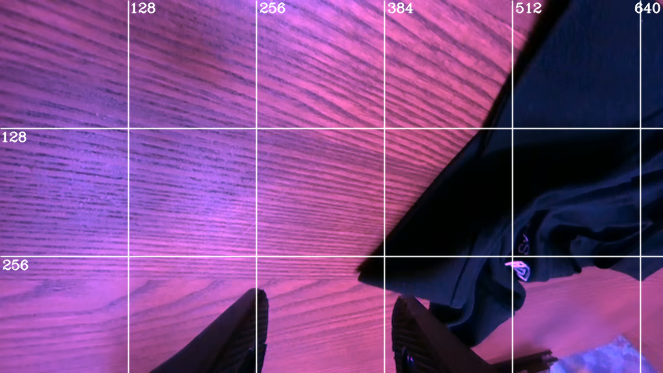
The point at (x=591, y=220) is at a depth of 251 millimetres.
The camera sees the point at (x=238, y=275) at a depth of 178 millimetres.
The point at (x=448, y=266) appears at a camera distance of 203 millimetres.
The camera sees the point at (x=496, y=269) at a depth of 236 millimetres.
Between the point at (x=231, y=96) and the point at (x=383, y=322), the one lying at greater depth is the point at (x=383, y=322).
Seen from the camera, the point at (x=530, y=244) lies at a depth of 242 millimetres.
